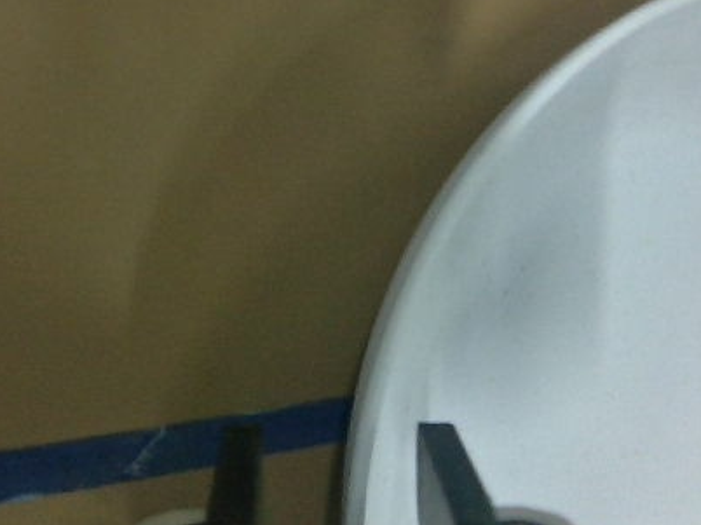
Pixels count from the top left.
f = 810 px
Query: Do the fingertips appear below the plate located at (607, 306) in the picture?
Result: yes
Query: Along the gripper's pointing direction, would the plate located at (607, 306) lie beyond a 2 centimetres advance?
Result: yes
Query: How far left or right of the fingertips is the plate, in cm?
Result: 6.7 centimetres to the right
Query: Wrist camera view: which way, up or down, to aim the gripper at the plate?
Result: up
